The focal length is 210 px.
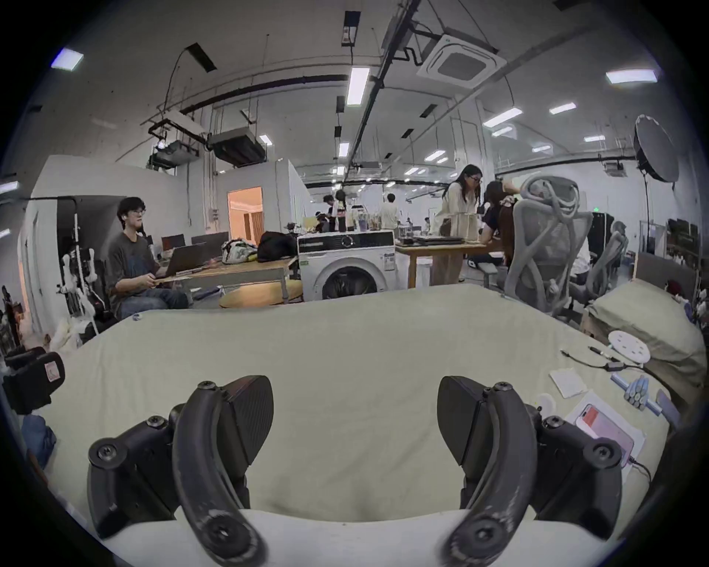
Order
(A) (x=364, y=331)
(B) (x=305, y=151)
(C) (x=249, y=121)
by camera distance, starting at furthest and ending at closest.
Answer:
(B) (x=305, y=151) > (C) (x=249, y=121) > (A) (x=364, y=331)

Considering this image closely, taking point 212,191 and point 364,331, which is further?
point 212,191

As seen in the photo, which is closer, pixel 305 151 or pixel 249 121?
pixel 249 121

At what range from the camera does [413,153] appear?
6.95 metres

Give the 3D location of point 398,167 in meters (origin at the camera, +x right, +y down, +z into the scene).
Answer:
(1.724, -4.521, 7.281)

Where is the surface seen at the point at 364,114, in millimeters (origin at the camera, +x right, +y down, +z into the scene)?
(233, -3982, 3887)

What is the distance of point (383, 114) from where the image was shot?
5591mm

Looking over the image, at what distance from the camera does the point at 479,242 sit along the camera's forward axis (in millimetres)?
1289

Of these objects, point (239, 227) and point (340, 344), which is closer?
point (340, 344)

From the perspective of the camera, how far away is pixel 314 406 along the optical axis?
33.6 centimetres

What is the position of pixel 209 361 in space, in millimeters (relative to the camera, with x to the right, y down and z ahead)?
(-397, 212, 461)

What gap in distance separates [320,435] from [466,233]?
1450 millimetres

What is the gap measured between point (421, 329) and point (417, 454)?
40.5 cm

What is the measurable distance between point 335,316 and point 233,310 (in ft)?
1.65

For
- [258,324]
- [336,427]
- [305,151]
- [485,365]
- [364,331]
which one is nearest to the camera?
[336,427]

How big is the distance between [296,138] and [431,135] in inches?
185.92

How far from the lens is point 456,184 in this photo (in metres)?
1.71

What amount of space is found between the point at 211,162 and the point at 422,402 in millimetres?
6952

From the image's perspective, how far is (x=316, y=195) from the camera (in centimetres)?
723.1

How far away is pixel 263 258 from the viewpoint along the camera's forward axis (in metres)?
1.08

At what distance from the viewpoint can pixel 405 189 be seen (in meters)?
7.21

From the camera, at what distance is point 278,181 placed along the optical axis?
5.27 metres

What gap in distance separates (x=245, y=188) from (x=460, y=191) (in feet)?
18.64
